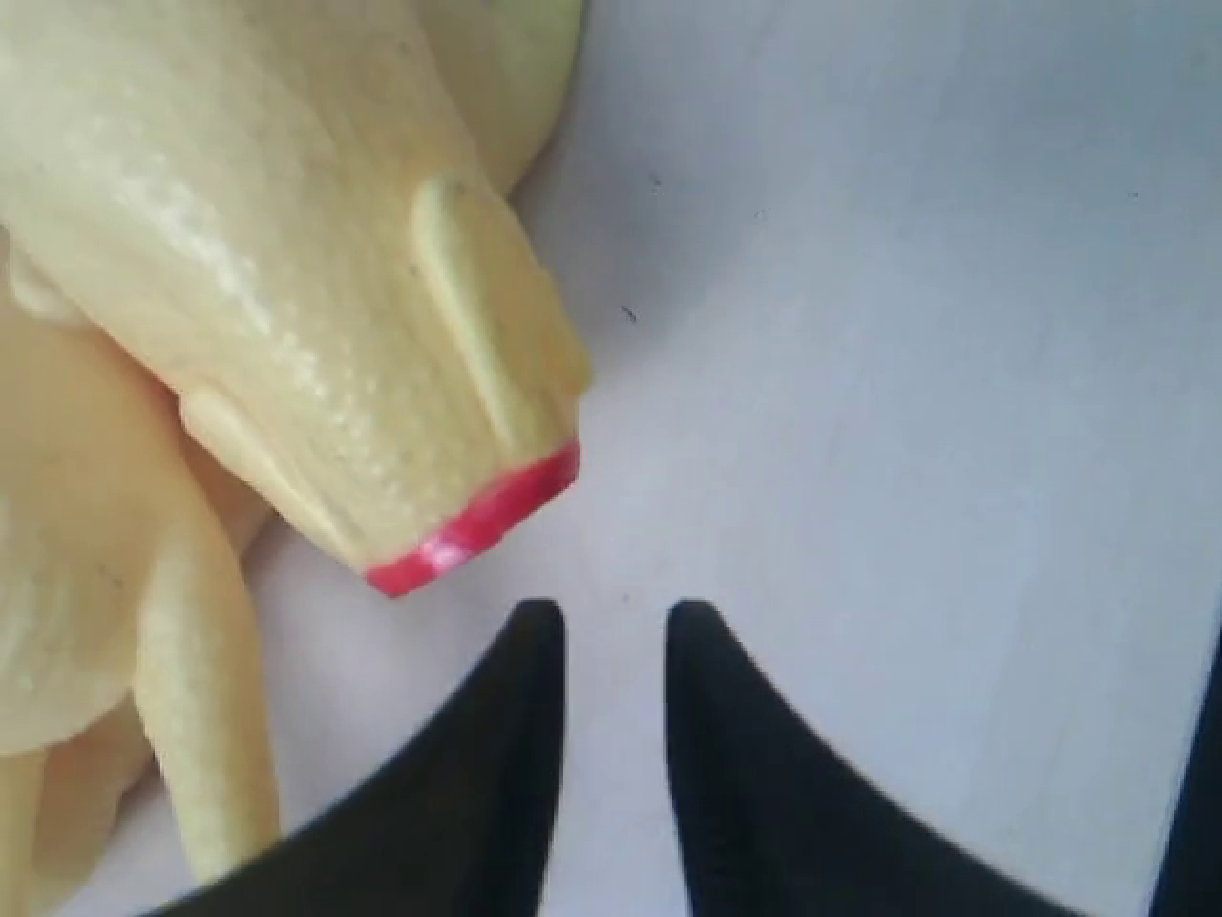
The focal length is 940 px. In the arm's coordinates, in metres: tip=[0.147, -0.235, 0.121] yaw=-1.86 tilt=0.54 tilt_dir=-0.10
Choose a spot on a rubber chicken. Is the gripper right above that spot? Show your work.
Rubber chicken: at (252, 190)
Where the gripper would land: (669, 620)
Offset right in the image ≈ -0.061 m
Offset up in the image ≈ 0.072 m
Image right, in the arm's axes = (cos(yaw), sin(yaw)) = (cos(-1.86), sin(-1.86)) = (-0.285, -0.958)
Image up, in the arm's axes = (-sin(yaw), cos(yaw)) = (0.958, -0.285)
Move = offset right * image right + offset up * image up = -0.061 * (-0.285, -0.958) + 0.072 * (0.958, -0.285) = (0.086, 0.038) m
New position = tip + move = (0.147, -0.235) + (0.086, 0.038) = (0.233, -0.197) m
Distance to move = sqrt(0.086^2 + 0.038^2) = 0.094 m
Lined up (within 0.02 m)? 0.094 >= 0.02, so no
